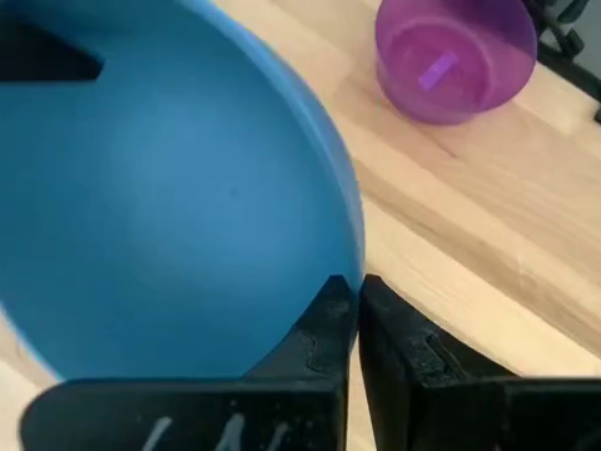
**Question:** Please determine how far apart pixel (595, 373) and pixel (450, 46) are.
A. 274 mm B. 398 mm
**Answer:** A.

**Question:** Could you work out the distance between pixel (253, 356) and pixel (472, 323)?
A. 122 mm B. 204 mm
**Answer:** B.

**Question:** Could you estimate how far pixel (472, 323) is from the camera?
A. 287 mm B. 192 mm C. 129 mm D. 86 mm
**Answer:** A.

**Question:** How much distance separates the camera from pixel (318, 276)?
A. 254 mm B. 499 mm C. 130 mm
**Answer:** C.

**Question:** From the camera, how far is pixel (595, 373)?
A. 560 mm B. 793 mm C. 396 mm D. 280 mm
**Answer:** D.

